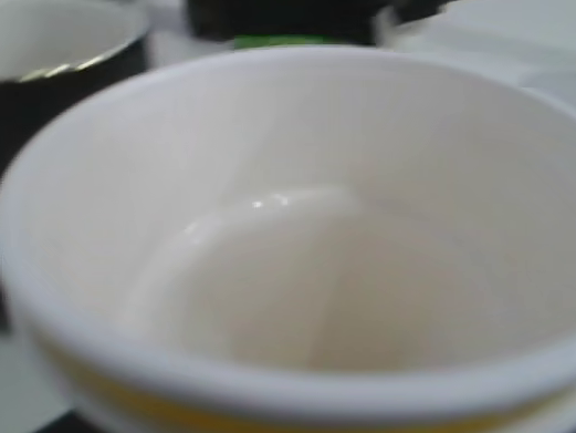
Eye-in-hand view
[request] Find the distance between the point at column 29, row 33 and the camera. Tell me briefly.
[reply] The depth of the point at column 29, row 33 is 19.4 cm.
[request] Find the distance between the point at column 124, row 60 and the camera. Tell me briefly.
[reply] The depth of the point at column 124, row 60 is 14.9 cm.
[request] Find the distance between the point at column 503, row 18 and the camera. Tell me briefly.
[reply] The depth of the point at column 503, row 18 is 46.6 cm.
[request] Find the distance between the point at column 513, row 44 and the camera. Tell me briefly.
[reply] The depth of the point at column 513, row 44 is 41.7 cm.
[request] Find the distance between the point at column 2, row 349 and the camera. Tell me briefly.
[reply] The depth of the point at column 2, row 349 is 17.1 cm.
[request] Find the distance between the point at column 48, row 89 and the camera. Tell me briefly.
[reply] The depth of the point at column 48, row 89 is 14.0 cm.
